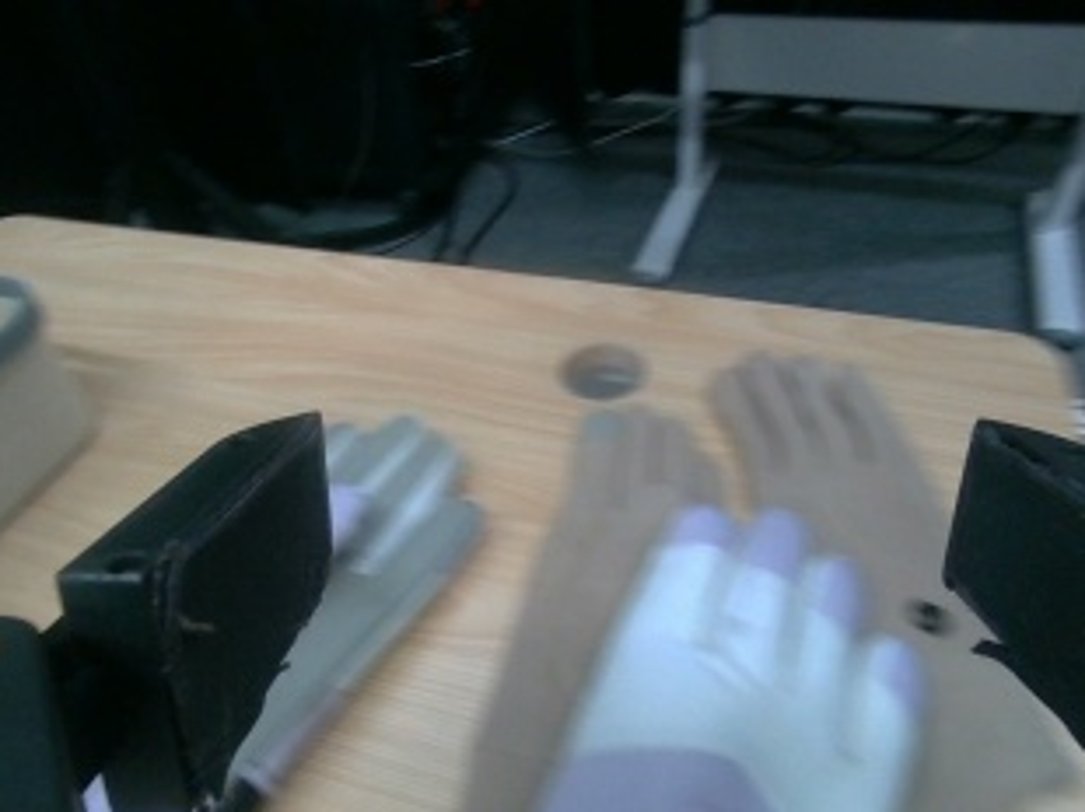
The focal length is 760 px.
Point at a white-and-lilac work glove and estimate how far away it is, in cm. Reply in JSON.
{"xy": [747, 722], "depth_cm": 24.8}
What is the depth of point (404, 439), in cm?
39.9
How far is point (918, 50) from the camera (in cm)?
140.4
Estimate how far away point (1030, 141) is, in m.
1.859
